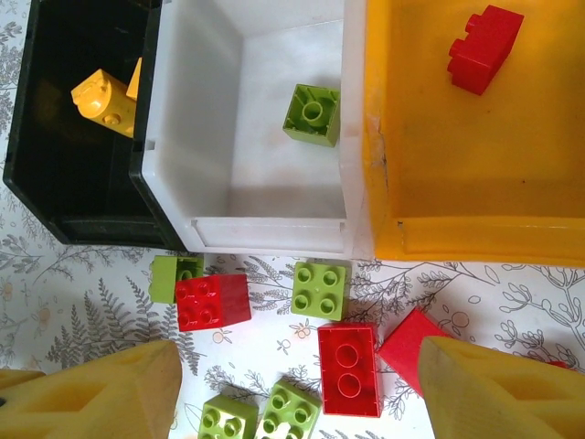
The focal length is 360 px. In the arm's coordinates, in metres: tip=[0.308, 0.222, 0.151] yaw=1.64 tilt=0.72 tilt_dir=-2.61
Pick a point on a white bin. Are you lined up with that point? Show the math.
White bin: pixel (239, 187)
Spot straight below the gripper: (378, 315)
Offset right in the image ≈ -0.094 m
Offset up in the image ≈ 0.090 m
Image right, in the arm's axes = (cos(yaw), sin(yaw)) = (cos(1.64), sin(1.64)) = (-0.069, 0.998)
Image up, in the arm's axes = (-sin(yaw), cos(yaw)) = (-0.998, -0.069)
Move = offset right * image right + offset up * image up = -0.094 * (-0.069, 0.998) + 0.090 * (-0.998, -0.069) = (-0.083, -0.100) m
Goal = tip + move = (0.308, 0.222) + (-0.083, -0.100) = (0.225, 0.122) m
Distance to move = sqrt((-0.083)^2 + (-0.100)^2) = 0.130 m
Lined up (within 0.02 m)? 0.130 >= 0.02, so no
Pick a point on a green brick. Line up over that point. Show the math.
Green brick: pixel (228, 418)
Spot straight below the gripper: (378, 315)
Offset right in the image ≈ -0.094 m
Offset up in the image ≈ -0.063 m
Image right, in the arm's axes = (cos(yaw), sin(yaw)) = (cos(1.64), sin(1.64)) = (-0.069, 0.998)
Image up, in the arm's axes = (-sin(yaw), cos(yaw)) = (-0.998, -0.069)
Move = offset right * image right + offset up * image up = -0.094 * (-0.069, 0.998) + (-0.063) * (-0.998, -0.069) = (0.069, -0.089) m
Goal = tip + move = (0.308, 0.222) + (0.069, -0.089) = (0.377, 0.133) m
Distance to move = sqrt(0.069^2 + (-0.089)^2) = 0.113 m
Lined up before the move (within 0.02 m)? 0.113 >= 0.02, so no
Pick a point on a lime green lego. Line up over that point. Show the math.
Lime green lego: pixel (312, 123)
Spot straight below the gripper: (378, 315)
Offset right in the image ≈ -0.030 m
Offset up in the image ≈ 0.118 m
Image right, in the arm's axes = (cos(yaw), sin(yaw)) = (cos(1.64), sin(1.64)) = (-0.069, 0.998)
Image up, in the arm's axes = (-sin(yaw), cos(yaw)) = (-0.998, -0.069)
Move = offset right * image right + offset up * image up = -0.030 * (-0.069, 0.998) + 0.118 * (-0.998, -0.069) = (-0.116, -0.038) m
Goal = tip + move = (0.308, 0.222) + (-0.116, -0.038) = (0.192, 0.184) m
Distance to move = sqrt((-0.116)^2 + (-0.038)^2) = 0.122 m
Lined up before the move (within 0.02 m)? 0.122 >= 0.02, so no
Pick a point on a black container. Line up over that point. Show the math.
Black container: pixel (68, 165)
Spot straight below the gripper: (378, 315)
Offset right in the image ≈ -0.225 m
Offset up in the image ≈ 0.114 m
Image right, in the arm's axes = (cos(yaw), sin(yaw)) = (cos(1.64), sin(1.64)) = (-0.069, 0.998)
Image up, in the arm's axes = (-sin(yaw), cos(yaw)) = (-0.998, -0.069)
Move = offset right * image right + offset up * image up = -0.225 * (-0.069, 0.998) + 0.114 * (-0.998, -0.069) = (-0.098, -0.232) m
Goal = tip + move = (0.308, 0.222) + (-0.098, -0.232) = (0.210, -0.010) m
Distance to move = sqrt((-0.098)^2 + (-0.232)^2) = 0.252 m
Lined up before the move (within 0.02 m)? 0.252 >= 0.02, so no
